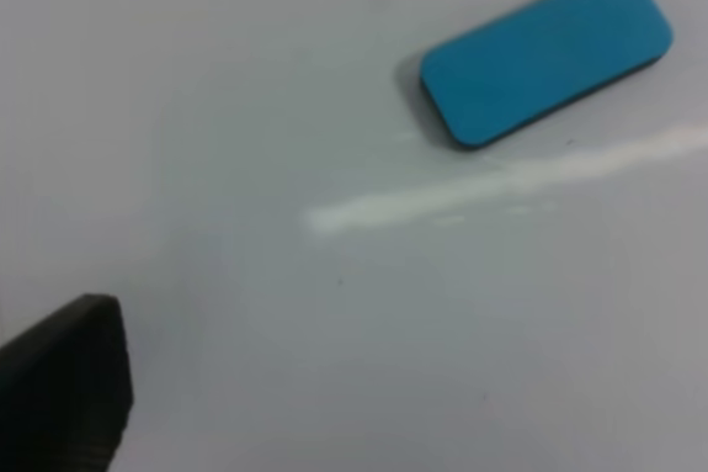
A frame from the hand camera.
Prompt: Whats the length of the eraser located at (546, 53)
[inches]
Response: 4.5 in.

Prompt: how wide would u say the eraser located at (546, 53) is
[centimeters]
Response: 5.0 cm.

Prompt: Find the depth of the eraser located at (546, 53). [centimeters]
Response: 34.4 cm.

